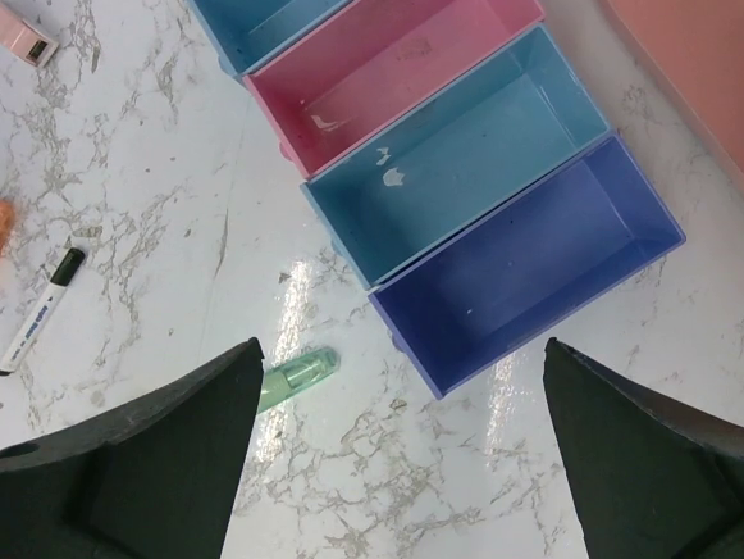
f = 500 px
**Question:** With the camera turning leftward, would whatever is at the centre of the current view leave the shot earlier or later than the pink multicoloured stubby eraser at 35,48?
**Answer:** earlier

**Question:** If the gripper shifted slightly right, as seen from its camera, would its distance to the pink multicoloured stubby eraser at 35,48 become smaller or larger?
**Answer:** larger

